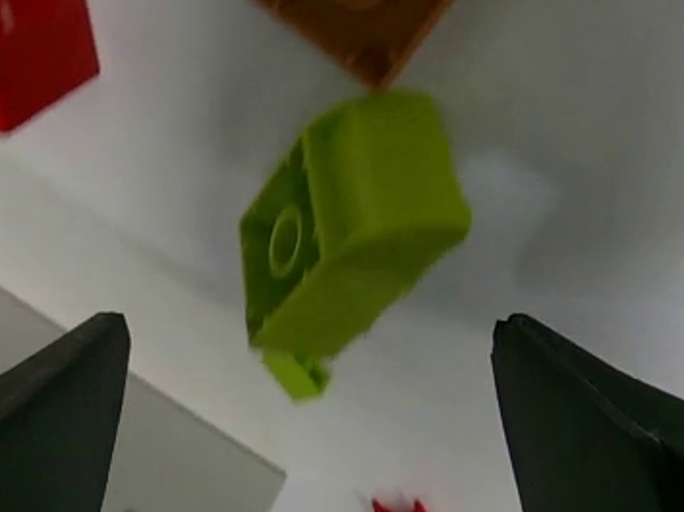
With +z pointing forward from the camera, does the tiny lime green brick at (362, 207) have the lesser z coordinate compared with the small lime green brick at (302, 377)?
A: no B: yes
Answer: B
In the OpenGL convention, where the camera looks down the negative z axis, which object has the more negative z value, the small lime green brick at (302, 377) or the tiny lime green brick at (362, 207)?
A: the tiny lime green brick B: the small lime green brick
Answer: B
